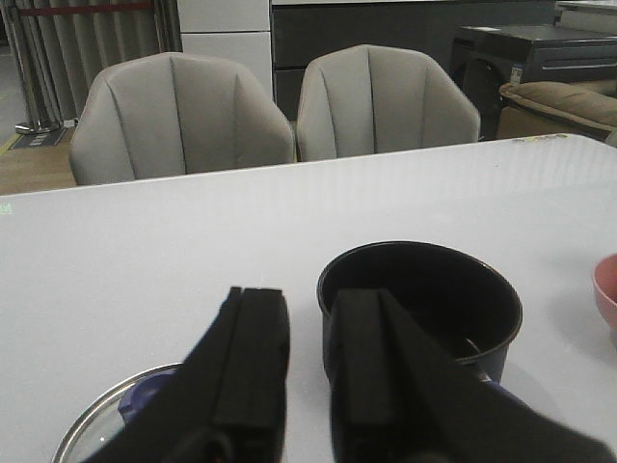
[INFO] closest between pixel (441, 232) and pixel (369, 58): pixel (441, 232)
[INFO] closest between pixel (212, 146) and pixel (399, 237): pixel (399, 237)
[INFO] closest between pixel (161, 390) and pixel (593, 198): pixel (161, 390)
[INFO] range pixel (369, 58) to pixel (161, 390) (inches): 48.4
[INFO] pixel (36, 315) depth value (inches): 20.6
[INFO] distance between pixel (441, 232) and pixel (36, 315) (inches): 20.4
